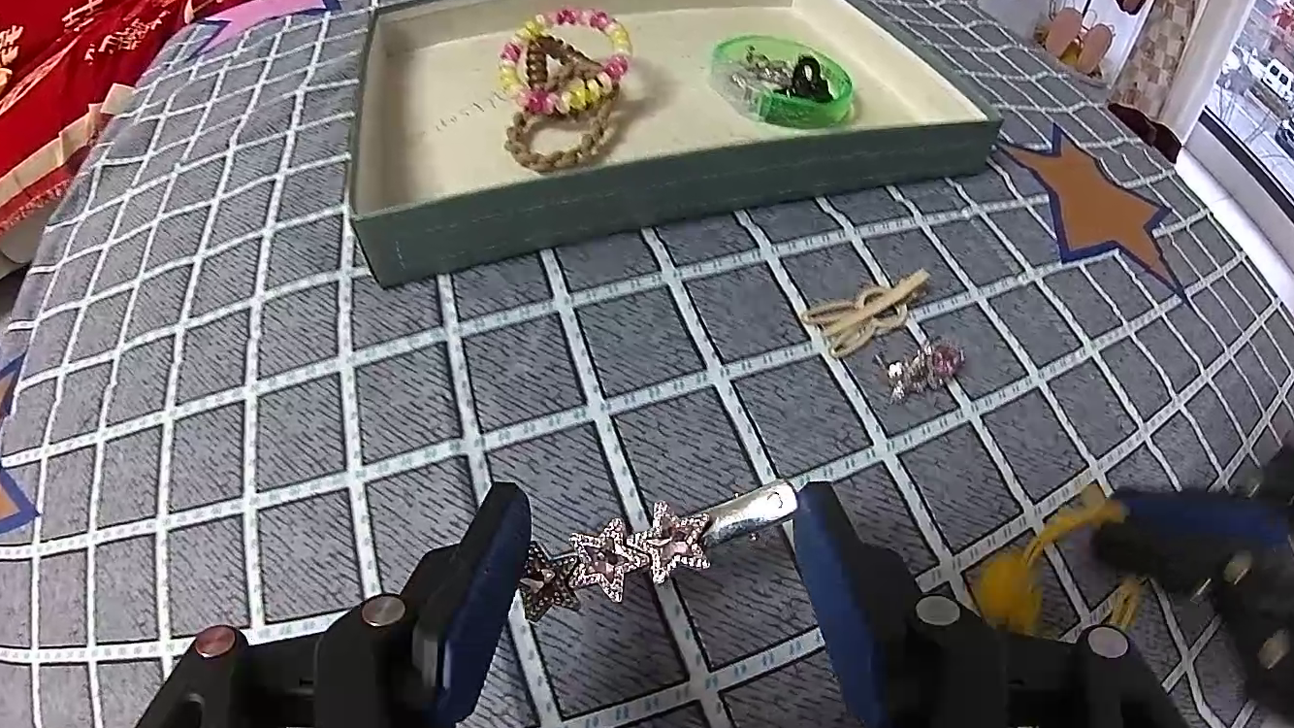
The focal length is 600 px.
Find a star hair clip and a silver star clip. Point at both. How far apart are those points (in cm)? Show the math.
Star hair clip: pixel (603, 559), depth ~ 11.9 cm
Silver star clip: pixel (667, 546), depth ~ 12.1 cm
Difference across the image ~ 1.4 cm
Depth difference = 12.1 - 11.9 = 0.2 cm
Distance = sqrt(difference across the image**2 + depth difference**2) = sqrt(1.4**2 + 0.2**2) = 1.4 cm
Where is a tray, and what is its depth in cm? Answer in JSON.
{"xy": [420, 174], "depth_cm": 23.8}
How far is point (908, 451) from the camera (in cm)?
17.5
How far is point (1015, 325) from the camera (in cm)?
21.0
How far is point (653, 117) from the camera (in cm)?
26.8
